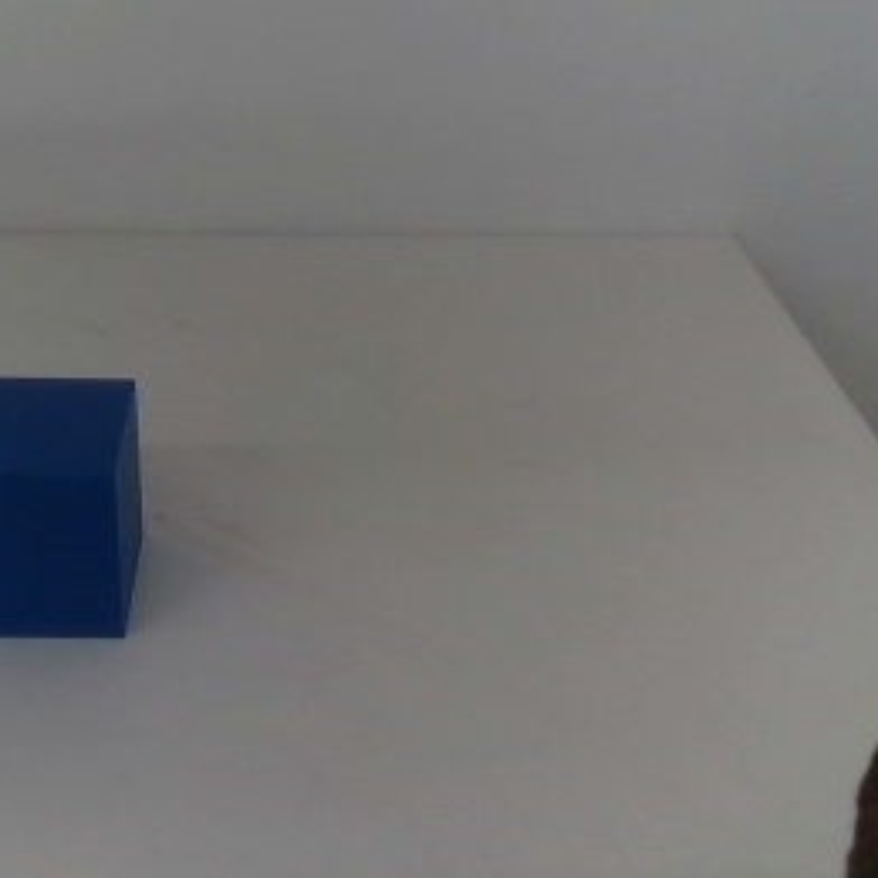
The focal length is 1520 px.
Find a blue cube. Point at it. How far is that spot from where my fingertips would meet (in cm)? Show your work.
Where the fingertips would meet: pixel (400, 839), depth: about 11.9 cm
Blue cube: pixel (32, 508), depth: about 38.5 cm
Forward = object depth - fingertip depth = 38.5 - 11.9 = 26.6 cm
Right of the fingertips: about -7.8 cm
Down from the fingertips: about -1.2 cm
Distance = sqrt(forward^2 + right^2 + down^2) = sqrt(26.6^2 + (-7.8)^2 + (-1.2)^2) = 27.7 cm
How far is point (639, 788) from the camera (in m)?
0.362
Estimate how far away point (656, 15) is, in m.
0.625
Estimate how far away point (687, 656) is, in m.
0.407
